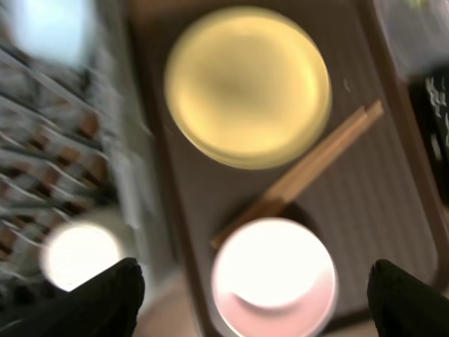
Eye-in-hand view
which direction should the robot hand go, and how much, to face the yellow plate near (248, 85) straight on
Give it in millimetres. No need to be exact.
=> Left 4 mm; up 2 mm
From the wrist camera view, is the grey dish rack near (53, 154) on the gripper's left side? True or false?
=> True
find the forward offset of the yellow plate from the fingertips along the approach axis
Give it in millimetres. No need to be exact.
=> Approx. 299 mm
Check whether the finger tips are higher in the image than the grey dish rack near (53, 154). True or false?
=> False
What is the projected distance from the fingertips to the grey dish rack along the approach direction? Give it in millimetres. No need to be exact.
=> Approx. 231 mm
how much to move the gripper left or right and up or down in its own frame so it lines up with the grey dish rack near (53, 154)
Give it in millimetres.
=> Left 216 mm; down 59 mm
